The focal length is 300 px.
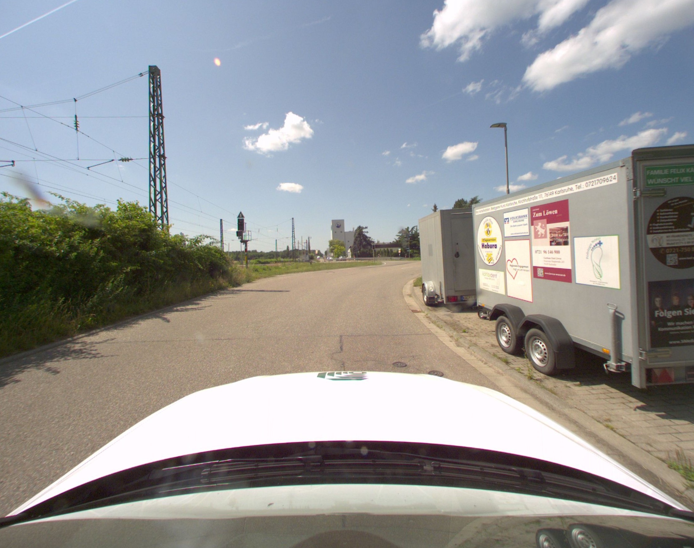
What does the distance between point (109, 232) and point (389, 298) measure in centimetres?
850

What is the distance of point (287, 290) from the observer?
13.1m

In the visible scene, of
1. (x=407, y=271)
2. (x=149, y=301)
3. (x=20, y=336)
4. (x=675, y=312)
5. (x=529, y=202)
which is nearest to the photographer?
(x=675, y=312)

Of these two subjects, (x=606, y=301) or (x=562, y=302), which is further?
(x=562, y=302)

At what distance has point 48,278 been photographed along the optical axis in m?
6.26

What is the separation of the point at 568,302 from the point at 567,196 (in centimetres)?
121

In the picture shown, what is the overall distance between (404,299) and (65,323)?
28.0 feet

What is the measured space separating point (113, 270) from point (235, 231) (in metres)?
23.7

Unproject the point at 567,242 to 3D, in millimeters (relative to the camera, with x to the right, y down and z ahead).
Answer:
(2529, -361, 3557)

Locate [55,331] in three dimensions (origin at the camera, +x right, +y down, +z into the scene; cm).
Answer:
(-537, 104, 547)

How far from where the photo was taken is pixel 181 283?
10827mm

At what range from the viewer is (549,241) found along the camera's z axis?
12.6ft

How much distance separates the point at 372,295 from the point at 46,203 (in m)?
9.46

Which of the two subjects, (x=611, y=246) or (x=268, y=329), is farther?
(x=268, y=329)

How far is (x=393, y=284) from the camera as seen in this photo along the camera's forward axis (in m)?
15.2

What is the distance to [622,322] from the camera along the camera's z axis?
3.03 metres

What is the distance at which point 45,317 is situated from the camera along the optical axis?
553 cm

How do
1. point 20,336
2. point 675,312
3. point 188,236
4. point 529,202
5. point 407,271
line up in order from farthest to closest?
point 407,271, point 188,236, point 20,336, point 529,202, point 675,312

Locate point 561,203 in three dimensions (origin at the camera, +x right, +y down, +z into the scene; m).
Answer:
(2.51, -0.83, 3.61)

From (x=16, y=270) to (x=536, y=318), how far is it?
8.99 meters

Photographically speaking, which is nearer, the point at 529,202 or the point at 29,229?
the point at 529,202

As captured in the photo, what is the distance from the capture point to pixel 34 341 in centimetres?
507

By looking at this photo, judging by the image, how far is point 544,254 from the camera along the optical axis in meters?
3.97
